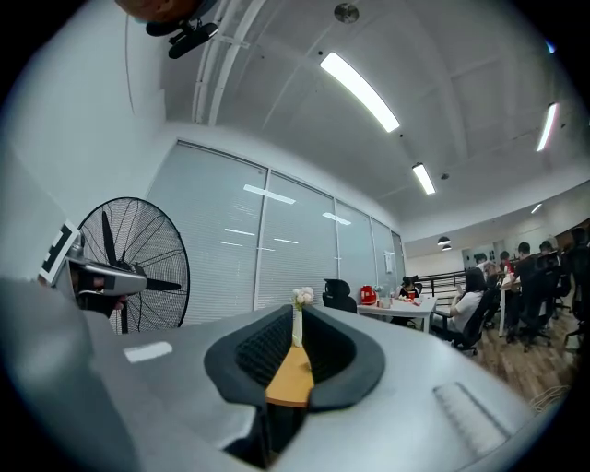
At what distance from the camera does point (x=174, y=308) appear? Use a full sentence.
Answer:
Point (x=174, y=308) has a depth from the camera of 0.46 m.
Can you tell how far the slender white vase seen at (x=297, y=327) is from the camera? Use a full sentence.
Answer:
The camera is separated from the slender white vase seen at (x=297, y=327) by 0.72 m.
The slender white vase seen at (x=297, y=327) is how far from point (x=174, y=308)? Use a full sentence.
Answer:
Between point (x=174, y=308) and the slender white vase seen at (x=297, y=327), the distance is 0.64 m.
